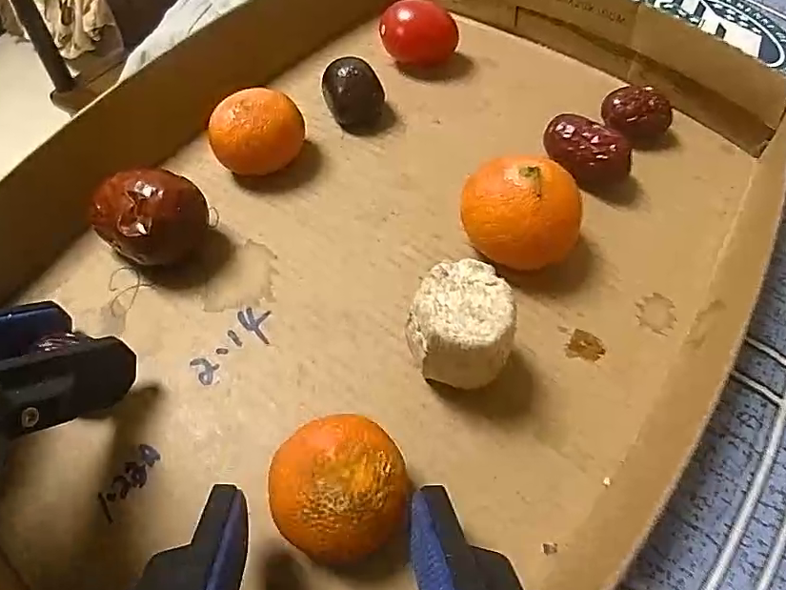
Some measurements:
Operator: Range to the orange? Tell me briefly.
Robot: Roughly 11.2 cm from the viewpoint.
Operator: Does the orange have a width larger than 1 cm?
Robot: yep
